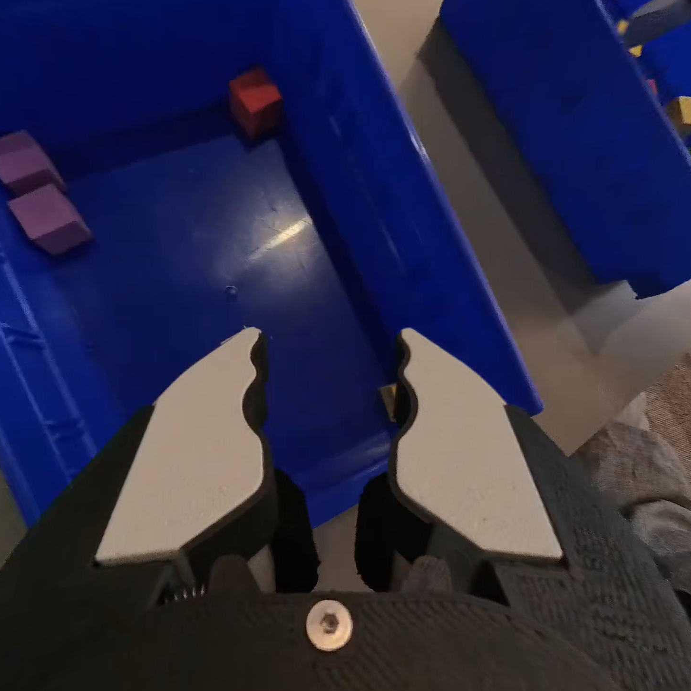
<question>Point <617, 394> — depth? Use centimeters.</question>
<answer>32.3 centimeters</answer>
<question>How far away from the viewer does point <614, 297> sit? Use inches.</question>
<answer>13.2 inches</answer>
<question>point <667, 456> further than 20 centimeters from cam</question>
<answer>yes</answer>
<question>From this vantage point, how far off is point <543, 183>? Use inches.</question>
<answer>13.0 inches</answer>
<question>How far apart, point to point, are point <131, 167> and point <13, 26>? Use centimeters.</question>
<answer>8.1 centimeters</answer>
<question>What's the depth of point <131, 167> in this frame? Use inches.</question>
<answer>10.1 inches</answer>
